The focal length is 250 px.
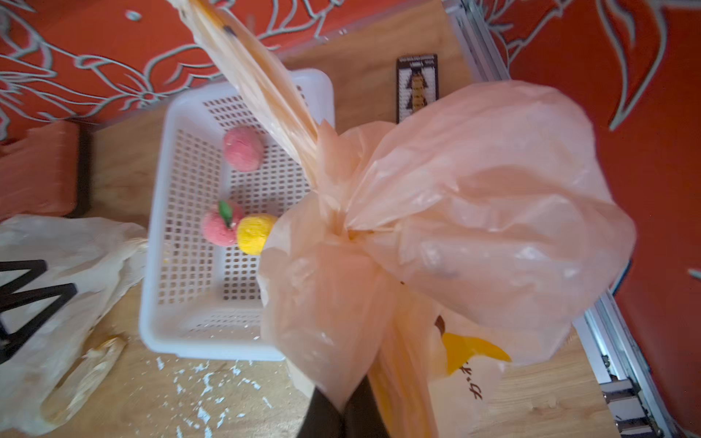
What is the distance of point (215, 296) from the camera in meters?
0.402

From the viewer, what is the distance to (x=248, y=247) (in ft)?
1.177

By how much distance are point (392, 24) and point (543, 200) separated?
0.503 metres

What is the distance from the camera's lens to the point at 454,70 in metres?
0.423

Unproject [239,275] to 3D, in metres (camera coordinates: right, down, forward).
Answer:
(-0.173, 0.097, 0.411)

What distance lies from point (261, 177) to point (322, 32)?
0.989 feet

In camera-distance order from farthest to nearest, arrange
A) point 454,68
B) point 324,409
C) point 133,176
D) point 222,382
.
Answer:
point 133,176 → point 454,68 → point 222,382 → point 324,409

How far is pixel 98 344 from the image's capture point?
1.474 feet

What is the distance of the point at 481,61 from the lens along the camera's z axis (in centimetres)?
43.6

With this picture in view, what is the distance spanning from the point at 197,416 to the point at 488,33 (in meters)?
0.793

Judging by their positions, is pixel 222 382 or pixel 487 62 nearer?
pixel 222 382

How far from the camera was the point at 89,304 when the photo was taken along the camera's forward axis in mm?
421

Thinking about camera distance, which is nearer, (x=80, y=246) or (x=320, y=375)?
(x=320, y=375)

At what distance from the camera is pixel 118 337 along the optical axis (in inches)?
17.31

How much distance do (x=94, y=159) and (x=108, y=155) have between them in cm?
4.1

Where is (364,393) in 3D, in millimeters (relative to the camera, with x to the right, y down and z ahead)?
(6, 46, 68)

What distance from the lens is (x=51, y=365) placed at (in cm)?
37.9
